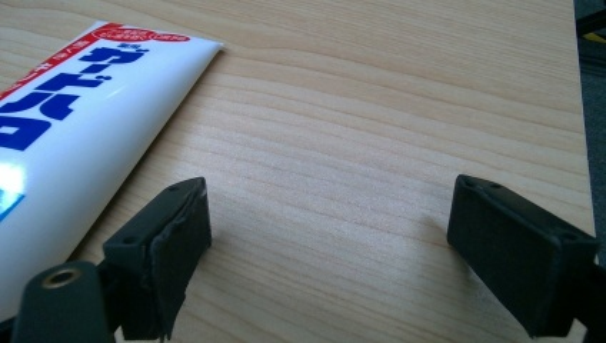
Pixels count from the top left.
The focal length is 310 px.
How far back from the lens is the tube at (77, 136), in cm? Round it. 9 centimetres
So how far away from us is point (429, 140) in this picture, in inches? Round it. 5 inches
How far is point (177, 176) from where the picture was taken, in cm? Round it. 12 centimetres
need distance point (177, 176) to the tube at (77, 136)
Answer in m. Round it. 0.03 metres
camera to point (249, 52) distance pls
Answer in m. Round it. 0.15 metres
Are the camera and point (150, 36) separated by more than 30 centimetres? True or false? False
